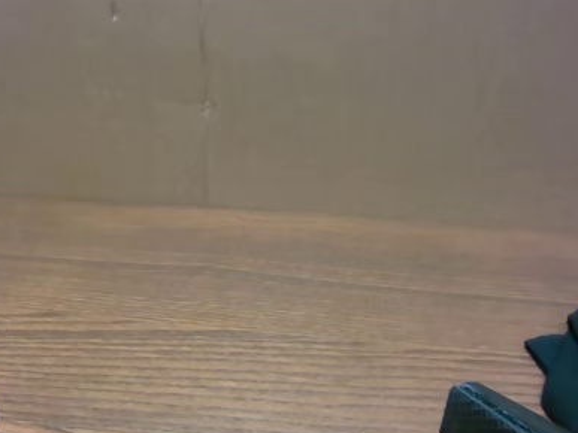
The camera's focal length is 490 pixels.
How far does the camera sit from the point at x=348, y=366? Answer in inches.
Its depth is about 14.9 inches.

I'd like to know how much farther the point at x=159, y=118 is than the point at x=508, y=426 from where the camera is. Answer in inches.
by 19.9 inches

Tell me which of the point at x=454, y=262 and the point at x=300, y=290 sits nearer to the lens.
Looks like the point at x=300, y=290.

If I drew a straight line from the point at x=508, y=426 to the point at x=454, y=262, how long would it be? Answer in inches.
Best guess: 19.1 inches.

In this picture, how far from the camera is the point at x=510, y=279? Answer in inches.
It's roughly 20.4 inches from the lens.

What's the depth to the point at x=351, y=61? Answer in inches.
I'd estimate 21.9 inches.

